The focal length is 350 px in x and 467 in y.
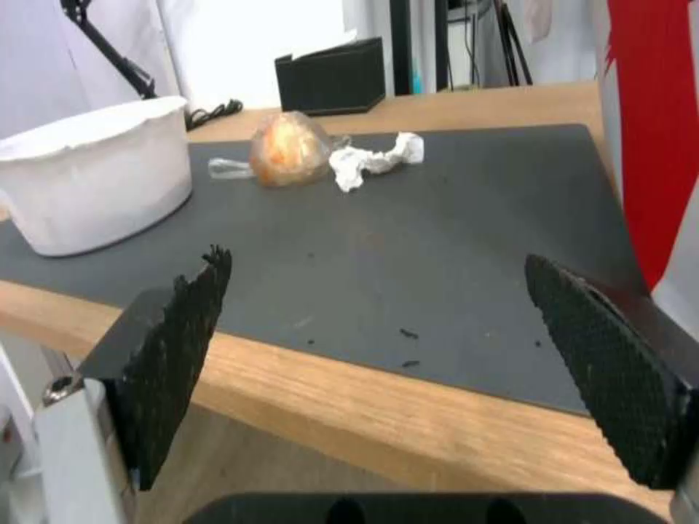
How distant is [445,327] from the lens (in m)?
0.23

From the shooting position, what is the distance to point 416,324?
0.757 feet

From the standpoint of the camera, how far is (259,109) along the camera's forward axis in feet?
3.15

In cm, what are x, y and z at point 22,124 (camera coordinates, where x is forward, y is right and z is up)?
(99.6, -93.1, 29.1)

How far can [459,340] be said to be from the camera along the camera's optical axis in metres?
0.21

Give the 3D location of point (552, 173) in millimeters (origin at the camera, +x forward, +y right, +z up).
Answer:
(361, 205, 67)

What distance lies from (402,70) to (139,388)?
0.95 meters

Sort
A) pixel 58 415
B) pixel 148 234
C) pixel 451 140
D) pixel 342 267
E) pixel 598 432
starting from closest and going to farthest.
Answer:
1. pixel 58 415
2. pixel 598 432
3. pixel 342 267
4. pixel 148 234
5. pixel 451 140

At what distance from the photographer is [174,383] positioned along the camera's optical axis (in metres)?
0.08

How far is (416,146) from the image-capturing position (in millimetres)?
429

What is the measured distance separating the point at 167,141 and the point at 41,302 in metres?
0.17

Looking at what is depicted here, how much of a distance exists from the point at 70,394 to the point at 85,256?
397mm

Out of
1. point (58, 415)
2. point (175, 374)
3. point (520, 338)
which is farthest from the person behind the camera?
point (520, 338)

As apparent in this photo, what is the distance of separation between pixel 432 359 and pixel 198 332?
0.14m

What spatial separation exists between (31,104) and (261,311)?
1190mm

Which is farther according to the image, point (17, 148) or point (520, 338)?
point (17, 148)

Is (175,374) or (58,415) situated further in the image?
(175,374)

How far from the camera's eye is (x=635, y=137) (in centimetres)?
18.8

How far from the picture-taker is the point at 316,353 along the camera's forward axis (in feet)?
0.74

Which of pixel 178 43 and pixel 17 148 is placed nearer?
pixel 17 148

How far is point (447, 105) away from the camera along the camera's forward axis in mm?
642

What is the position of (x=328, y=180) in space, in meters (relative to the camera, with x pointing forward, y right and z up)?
(0.431, -0.029, 0.073)

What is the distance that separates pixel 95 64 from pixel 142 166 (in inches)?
39.25
